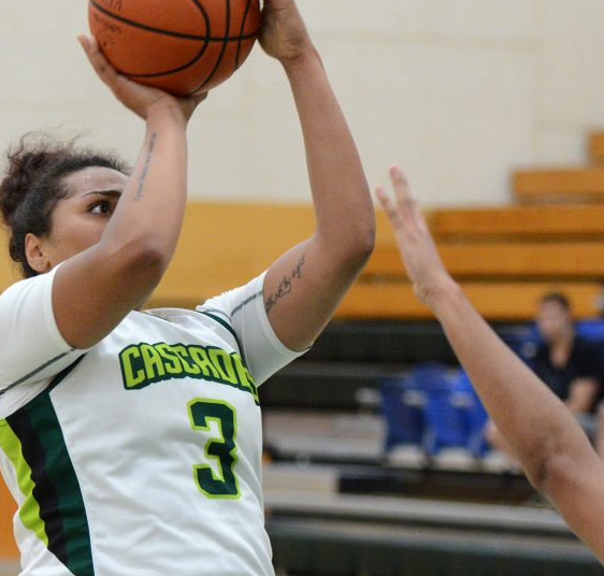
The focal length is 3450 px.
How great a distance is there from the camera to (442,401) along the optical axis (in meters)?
19.1

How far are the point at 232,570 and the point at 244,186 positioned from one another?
19.1m

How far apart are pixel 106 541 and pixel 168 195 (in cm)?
43

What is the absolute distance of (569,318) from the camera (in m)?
17.6

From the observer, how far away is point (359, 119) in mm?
23875

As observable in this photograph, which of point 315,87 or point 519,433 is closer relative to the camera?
point 519,433

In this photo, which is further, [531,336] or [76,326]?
[531,336]

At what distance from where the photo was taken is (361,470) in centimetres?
1978

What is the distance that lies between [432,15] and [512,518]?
7690mm

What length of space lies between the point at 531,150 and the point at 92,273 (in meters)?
20.6

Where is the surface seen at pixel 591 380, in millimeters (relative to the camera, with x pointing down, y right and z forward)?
(473, 1475, 17559)

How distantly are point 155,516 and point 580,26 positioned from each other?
815 inches

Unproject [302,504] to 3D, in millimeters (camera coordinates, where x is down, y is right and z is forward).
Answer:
(1177, 3, 18759)

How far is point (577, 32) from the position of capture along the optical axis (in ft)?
81.0

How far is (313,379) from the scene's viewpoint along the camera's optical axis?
21519mm

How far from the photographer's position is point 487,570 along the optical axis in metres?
16.5

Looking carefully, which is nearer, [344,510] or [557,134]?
[344,510]

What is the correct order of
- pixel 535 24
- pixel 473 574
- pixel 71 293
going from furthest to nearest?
1. pixel 535 24
2. pixel 473 574
3. pixel 71 293

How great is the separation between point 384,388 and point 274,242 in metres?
3.72

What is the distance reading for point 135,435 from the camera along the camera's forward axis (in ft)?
14.0

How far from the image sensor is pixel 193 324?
4629 millimetres

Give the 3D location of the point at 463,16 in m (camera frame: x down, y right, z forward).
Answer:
(-1.91, 1.14, 24.28)

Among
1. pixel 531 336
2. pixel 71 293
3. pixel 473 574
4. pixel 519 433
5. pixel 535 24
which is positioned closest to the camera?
pixel 519 433
